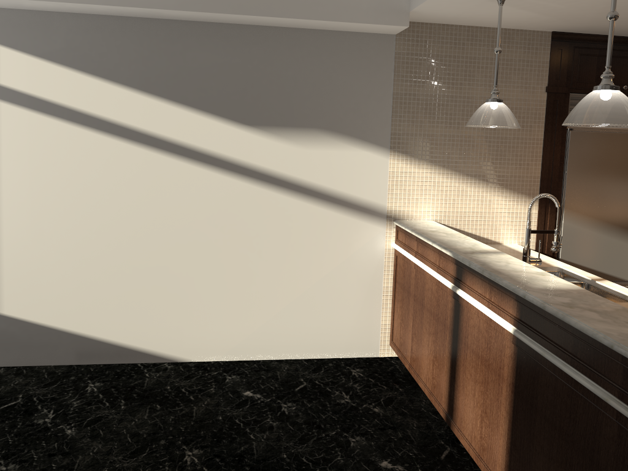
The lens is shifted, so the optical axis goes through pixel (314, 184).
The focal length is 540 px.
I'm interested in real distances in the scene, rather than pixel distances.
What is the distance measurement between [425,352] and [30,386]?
8.56 feet

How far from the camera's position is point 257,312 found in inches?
161

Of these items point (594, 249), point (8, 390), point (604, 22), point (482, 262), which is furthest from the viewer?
point (594, 249)

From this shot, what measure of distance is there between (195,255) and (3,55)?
1.88m

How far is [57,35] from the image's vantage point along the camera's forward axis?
12.1ft

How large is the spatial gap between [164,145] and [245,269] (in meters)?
1.09

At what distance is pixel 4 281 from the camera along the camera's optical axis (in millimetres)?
3794

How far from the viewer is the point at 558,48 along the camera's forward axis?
13.9 feet

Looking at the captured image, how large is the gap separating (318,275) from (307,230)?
1.18ft

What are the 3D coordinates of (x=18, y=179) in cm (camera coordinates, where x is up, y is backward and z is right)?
(3, -374, -205)

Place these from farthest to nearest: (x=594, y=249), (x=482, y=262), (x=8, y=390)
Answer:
(x=594, y=249) → (x=8, y=390) → (x=482, y=262)

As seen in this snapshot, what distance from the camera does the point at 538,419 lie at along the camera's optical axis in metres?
2.23

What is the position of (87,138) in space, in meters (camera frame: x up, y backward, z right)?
(0.32, -3.78, -1.58)

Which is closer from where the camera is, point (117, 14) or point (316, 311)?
point (117, 14)

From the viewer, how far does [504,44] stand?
4164 mm

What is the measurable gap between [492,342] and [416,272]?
1106 millimetres

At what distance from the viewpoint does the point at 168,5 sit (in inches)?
137

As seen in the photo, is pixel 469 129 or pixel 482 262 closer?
pixel 482 262

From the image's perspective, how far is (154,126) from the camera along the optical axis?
3839 mm

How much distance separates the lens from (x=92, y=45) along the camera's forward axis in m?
3.73

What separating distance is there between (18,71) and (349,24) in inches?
89.7

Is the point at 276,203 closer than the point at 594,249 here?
Yes

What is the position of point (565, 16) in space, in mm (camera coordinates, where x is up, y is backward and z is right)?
(1144, -3684, 1709)
